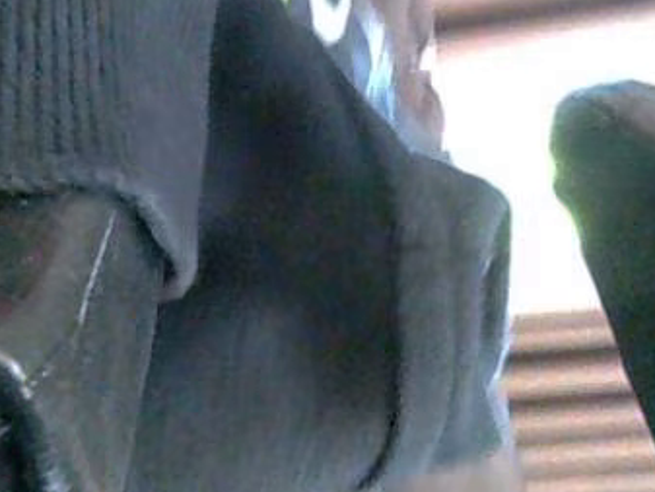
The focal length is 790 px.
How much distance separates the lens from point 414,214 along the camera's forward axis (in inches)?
4.32

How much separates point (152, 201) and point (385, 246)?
41 mm

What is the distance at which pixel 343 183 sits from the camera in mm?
111

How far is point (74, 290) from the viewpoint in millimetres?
63

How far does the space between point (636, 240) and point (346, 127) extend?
4.1 cm

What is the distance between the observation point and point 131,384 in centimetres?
7.0

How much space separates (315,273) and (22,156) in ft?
0.148

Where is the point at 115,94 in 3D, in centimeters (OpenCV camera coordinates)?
(-2.1, -1.5, 7.8)

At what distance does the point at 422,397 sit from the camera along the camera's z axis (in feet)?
0.341

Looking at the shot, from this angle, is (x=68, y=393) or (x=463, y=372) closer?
(x=68, y=393)

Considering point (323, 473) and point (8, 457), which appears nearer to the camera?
point (8, 457)

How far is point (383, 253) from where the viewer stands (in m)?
0.108

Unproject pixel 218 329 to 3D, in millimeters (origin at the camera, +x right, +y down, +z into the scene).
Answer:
(-14, 10, 100)

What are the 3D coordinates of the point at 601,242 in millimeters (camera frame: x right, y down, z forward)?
(32, -1, 95)

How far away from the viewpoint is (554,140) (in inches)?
4.45

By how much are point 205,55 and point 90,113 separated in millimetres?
25

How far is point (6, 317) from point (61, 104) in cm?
2.5

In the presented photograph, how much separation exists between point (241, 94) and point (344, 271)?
28 mm

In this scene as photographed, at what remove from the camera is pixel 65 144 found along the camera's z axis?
0.073 meters

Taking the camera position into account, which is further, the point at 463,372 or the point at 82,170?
the point at 463,372

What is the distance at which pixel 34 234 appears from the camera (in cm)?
6.6
